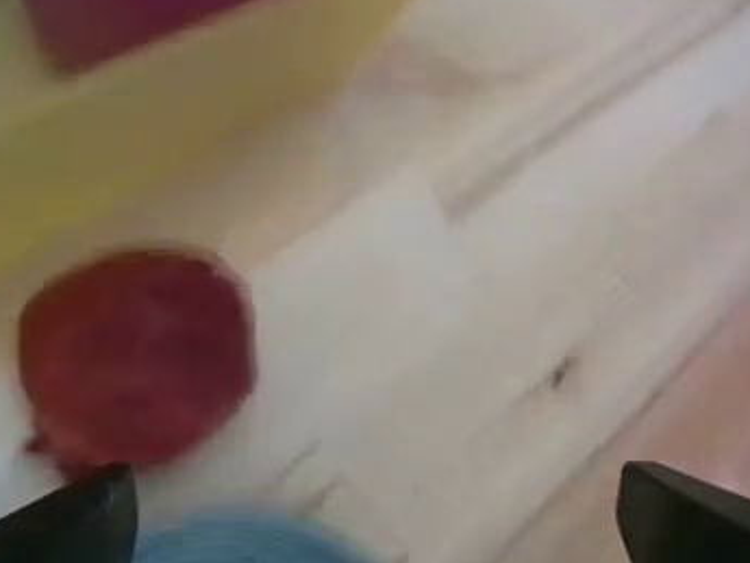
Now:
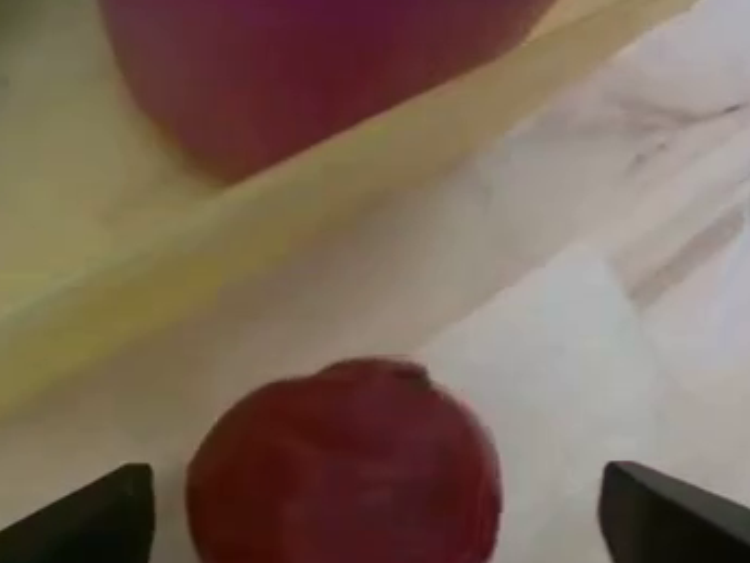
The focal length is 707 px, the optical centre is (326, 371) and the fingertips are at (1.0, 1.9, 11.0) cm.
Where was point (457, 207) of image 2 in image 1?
[323, 141]
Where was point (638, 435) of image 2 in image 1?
[448, 319]
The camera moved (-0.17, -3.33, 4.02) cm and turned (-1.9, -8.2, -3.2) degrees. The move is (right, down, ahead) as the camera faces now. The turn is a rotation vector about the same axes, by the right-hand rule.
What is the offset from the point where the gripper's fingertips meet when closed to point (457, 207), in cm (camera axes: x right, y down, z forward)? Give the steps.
In image 1: (323, 141)
Lens distortion: small
With the camera's turn undone = (323, 141) rotated by (1.9, 8.2, 3.2) degrees = (439, 115)
Disparity in y = 115 - 207 = -92 px
Pixels from centre = 115 - 371 = -256 px
Depth = (focal length * move down - pixels from centre * move ahead) / disparity = (707 * (-3.33) - (-256) * 4.02) / (-92) = (-2354.31 - (-1029.12)) / (-92) = -1325.19 / (-92) = 14.4 cm
Right of the camera = (x - centre x) * depth / focal length = (457 - 326) * 14.4 / 707 = 2.7 cm
Down from the camera = (y - centre y) * depth / focal length = (207 - 371) * 14.4 / 707 = -3.3 cm
From the fingertips = (right, down, depth) - fingertips = (2.7, -3.3, 14.4) - (1.0, 1.9, 11.0) = (1.7, -5.2, 3.4) cm
Would the fingertips close on that exact spot? no
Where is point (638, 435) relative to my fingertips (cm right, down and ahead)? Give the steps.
In image 1: (448, 319)
Lens distortion: small
With the camera's turn undone = (448, 319) rotated by (1.9, 8.2, 3.2) degrees = (560, 303)
Disparity in y = 303 - 435 = -132 px
Pixels from centre = 303 - 371 = -68 px
Depth = (focal length * move down - pixels from centre * move ahead) / disparity = (707 * (-3.33) - (-68) * 4.02) / (-132) = (-2354.31 - (-273.36)) / (-132) = -2080.95 / (-132) = 15.8 cm
Right of the camera = (x - centre x) * depth / focal length = (638 - 326) * 15.8 / 707 = 7.0 cm
Down from the camera = (y - centre y) * depth / focal length = (435 - 371) * 15.8 / 707 = 1.4 cm
From the fingertips = (right, down, depth) - fingertips = (7.0, 1.4, 15.8) - (1.0, 1.9, 11.0) = (6.0, -0.5, 4.8) cm
Would the fingertips close on that exact spot? no
